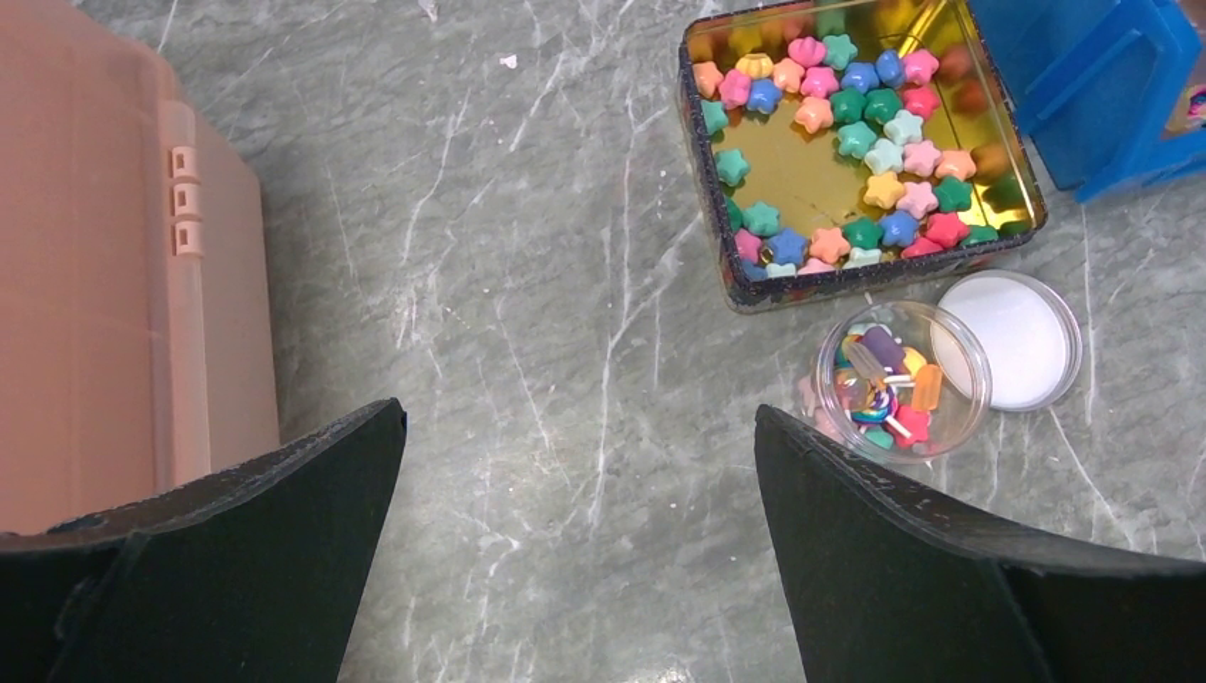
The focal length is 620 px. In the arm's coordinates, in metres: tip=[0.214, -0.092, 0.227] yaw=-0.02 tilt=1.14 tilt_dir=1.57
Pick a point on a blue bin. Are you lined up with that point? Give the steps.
Blue bin: at (1094, 57)
Where the gripper would land, going straight down: (600, 469)
Error right in the image ≈ 0.263 m
Error up in the image ≈ 0.214 m
Image right, in the arm's axes = (cos(yaw), sin(yaw)) = (cos(-0.02), sin(-0.02)) = (1.000, -0.020)
Image up, in the arm's axes = (-sin(yaw), cos(yaw)) = (0.020, 1.000)
Move = error right · image right + error up · image up = 0.263 · (1.000, -0.020) + 0.214 · (0.020, 1.000) = (0.267, 0.209) m
Target = tip + move = (0.214, -0.092) + (0.267, 0.209) = (0.481, 0.117) m
Length of the move = √(0.267² + 0.209²) = 0.339 m
Lined up (within 0.02 m)? 0.339 ≥ 0.02, so no
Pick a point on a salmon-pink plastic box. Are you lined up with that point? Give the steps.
Salmon-pink plastic box: at (135, 335)
Where the gripper would land, going straight down: (600, 469)
Error right in the image ≈ -0.197 m
Error up in the image ≈ 0.046 m
Image right, in the arm's axes = (cos(yaw), sin(yaw)) = (cos(-0.02), sin(-0.02)) = (1.000, -0.020)
Image up, in the arm's axes = (-sin(yaw), cos(yaw)) = (0.020, 1.000)
Move = error right · image right + error up · image up = -0.197 · (1.000, -0.020) + 0.046 · (0.020, 1.000) = (-0.196, 0.050) m
Target = tip + move = (0.214, -0.092) + (-0.196, 0.050) = (0.018, -0.042) m
Length of the move = √((-0.196)² + 0.050²) = 0.202 m
Lined up (within 0.02 m)? 0.202 ≥ 0.02, so no
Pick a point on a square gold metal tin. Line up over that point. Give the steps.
Square gold metal tin: at (805, 181)
Where the gripper would land, going straight down: (600, 469)
Error right in the image ≈ 0.127 m
Error up in the image ≈ 0.182 m
Image right, in the arm's axes = (cos(yaw), sin(yaw)) = (cos(-0.02), sin(-0.02)) = (1.000, -0.020)
Image up, in the arm's axes = (-sin(yaw), cos(yaw)) = (0.020, 1.000)
Move = error right · image right + error up · image up = 0.127 · (1.000, -0.020) + 0.182 · (0.020, 1.000) = (0.131, 0.179) m
Target = tip + move = (0.214, -0.092) + (0.131, 0.179) = (0.345, 0.087) m
Length of the move = √(0.131² + 0.179²) = 0.222 m
Lined up already (within 0.02 m)? 0.222 ≥ 0.02, so no
